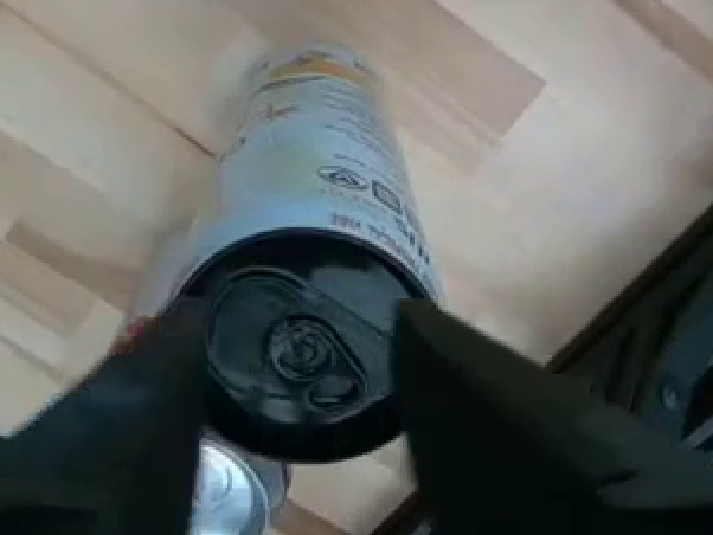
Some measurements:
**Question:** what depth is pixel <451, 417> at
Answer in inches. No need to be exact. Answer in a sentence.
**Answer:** The range from the camera to pixel <451, 417> is 4 in.

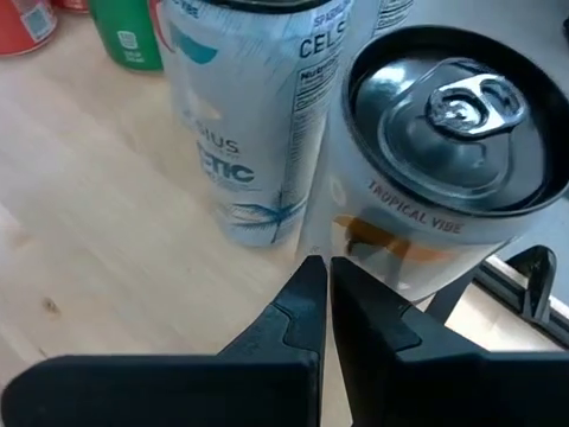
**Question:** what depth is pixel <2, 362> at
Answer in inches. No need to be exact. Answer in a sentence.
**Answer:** The range from the camera to pixel <2, 362> is 13 in.

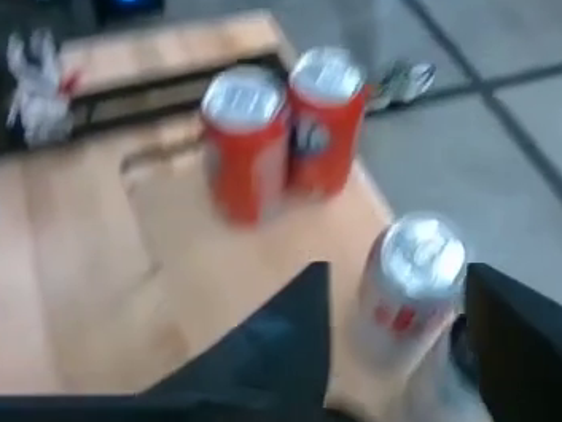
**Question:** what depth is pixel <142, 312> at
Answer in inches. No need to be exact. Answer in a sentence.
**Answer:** The range from the camera to pixel <142, 312> is 22 in.

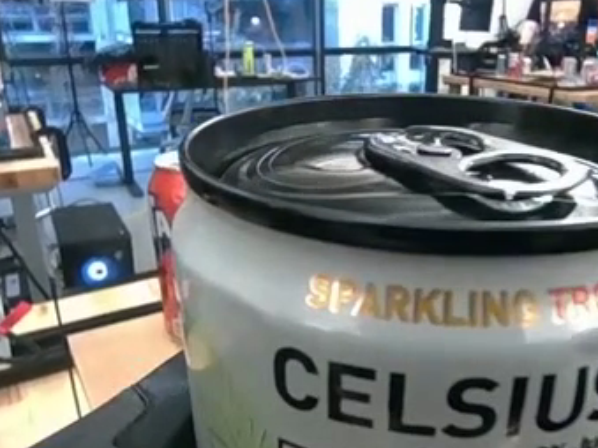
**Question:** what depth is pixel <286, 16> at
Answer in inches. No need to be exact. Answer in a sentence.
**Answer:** The range from the camera to pixel <286, 16> is 190 in.

